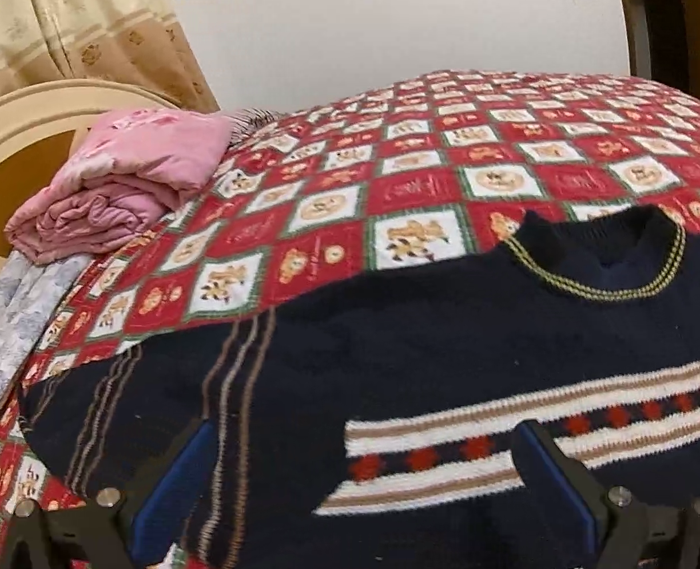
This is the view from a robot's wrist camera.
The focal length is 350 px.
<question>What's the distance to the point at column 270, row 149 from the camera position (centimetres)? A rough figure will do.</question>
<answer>Approx. 67 cm.</answer>
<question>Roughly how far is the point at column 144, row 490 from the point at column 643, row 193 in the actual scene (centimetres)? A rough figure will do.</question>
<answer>Approx. 45 cm.</answer>
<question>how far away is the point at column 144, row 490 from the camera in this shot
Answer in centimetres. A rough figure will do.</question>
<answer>Approx. 7 cm.</answer>
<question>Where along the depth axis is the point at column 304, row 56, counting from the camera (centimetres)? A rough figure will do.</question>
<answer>Approx. 153 cm.</answer>
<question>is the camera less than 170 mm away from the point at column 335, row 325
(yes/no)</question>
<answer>No.</answer>
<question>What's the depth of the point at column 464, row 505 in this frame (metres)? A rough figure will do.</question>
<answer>Approx. 0.12 m.</answer>
